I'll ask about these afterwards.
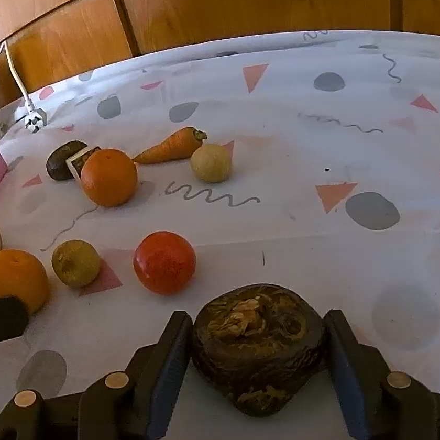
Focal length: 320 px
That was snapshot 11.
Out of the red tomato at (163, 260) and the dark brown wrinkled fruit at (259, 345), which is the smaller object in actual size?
The red tomato.
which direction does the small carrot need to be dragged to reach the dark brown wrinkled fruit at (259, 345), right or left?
Right.
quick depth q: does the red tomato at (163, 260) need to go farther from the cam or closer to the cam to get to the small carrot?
Farther.
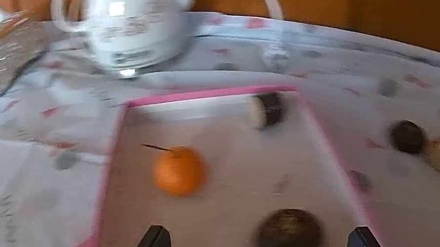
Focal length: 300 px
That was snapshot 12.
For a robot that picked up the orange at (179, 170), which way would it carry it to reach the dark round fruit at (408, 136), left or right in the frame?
Right.
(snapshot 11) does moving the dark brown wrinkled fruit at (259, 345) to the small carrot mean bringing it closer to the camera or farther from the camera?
Farther.
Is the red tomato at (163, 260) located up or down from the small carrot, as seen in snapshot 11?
Down.
